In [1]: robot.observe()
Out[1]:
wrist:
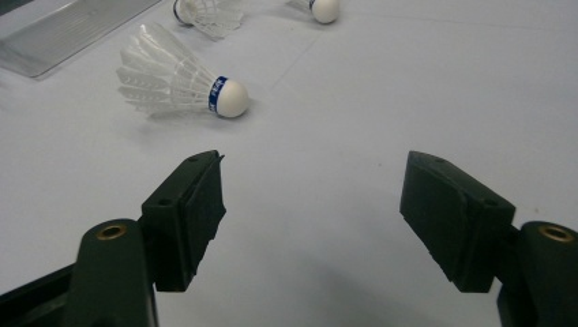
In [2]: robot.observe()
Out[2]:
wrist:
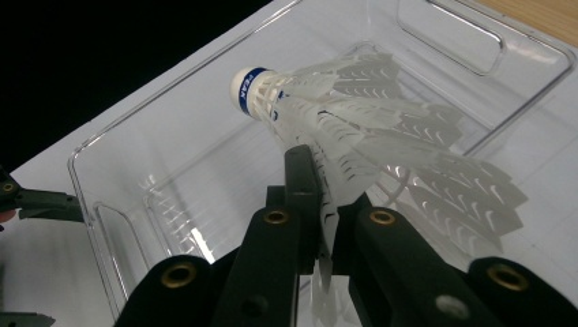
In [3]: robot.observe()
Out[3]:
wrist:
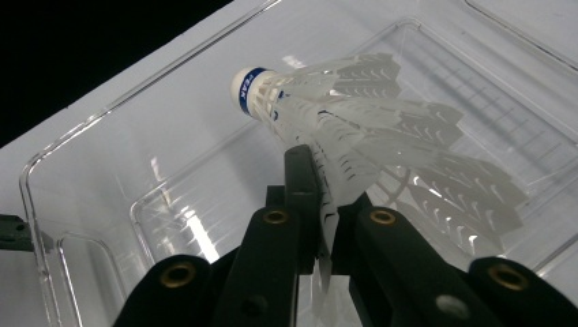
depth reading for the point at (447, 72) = 20.1cm.
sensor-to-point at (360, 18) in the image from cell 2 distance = 29.9cm.
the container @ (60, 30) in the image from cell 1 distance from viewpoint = 37.0cm.
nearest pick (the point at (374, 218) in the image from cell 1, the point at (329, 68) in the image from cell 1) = The point at (374, 218) in the image from cell 1.
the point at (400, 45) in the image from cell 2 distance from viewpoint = 27.3cm.
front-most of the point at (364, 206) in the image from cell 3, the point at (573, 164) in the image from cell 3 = The point at (364, 206) in the image from cell 3.
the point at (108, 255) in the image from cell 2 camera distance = 15.8cm.
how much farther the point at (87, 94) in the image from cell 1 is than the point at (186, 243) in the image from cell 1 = 19.4cm.
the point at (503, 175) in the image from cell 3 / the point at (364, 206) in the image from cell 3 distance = 13.1cm.
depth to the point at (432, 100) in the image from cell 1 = 19.5cm.
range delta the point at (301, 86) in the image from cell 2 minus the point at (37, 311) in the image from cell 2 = -9.6cm.
